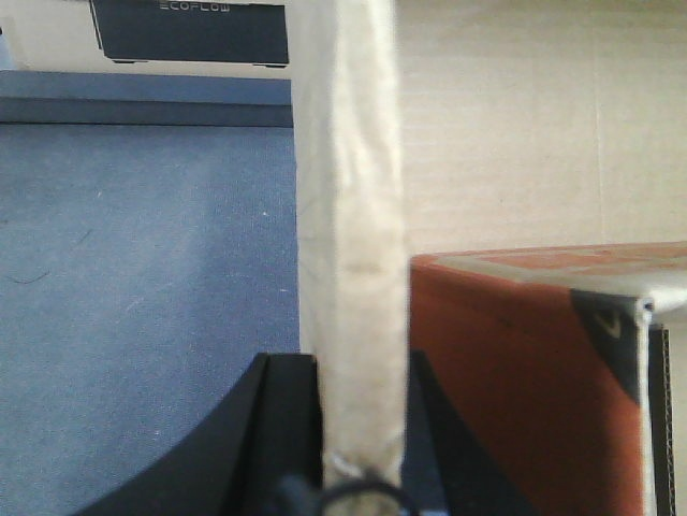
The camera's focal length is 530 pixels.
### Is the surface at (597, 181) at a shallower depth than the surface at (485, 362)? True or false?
false

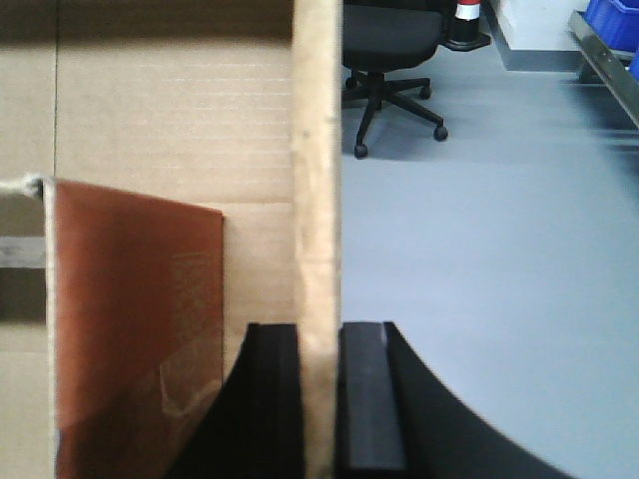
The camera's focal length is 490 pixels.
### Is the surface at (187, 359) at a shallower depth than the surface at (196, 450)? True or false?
false

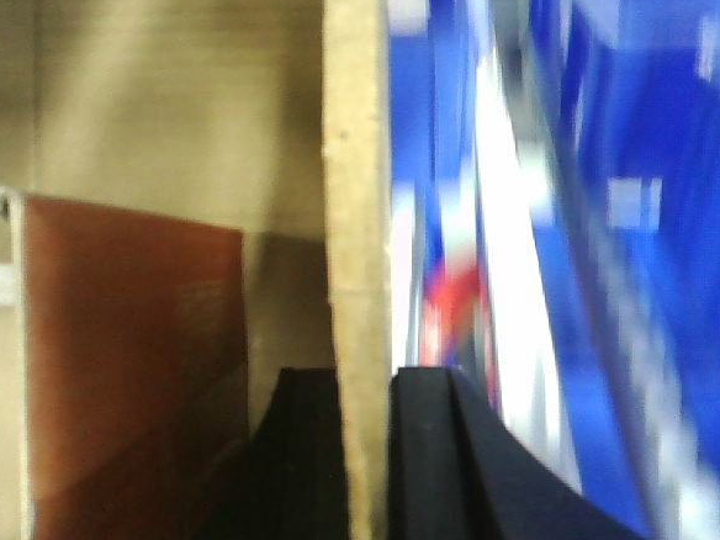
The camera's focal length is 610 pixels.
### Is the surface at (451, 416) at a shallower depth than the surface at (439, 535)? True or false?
false

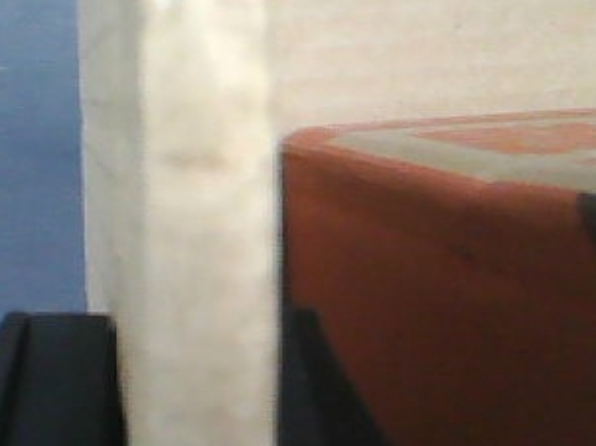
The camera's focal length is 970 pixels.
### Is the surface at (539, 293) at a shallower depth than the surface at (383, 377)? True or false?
true

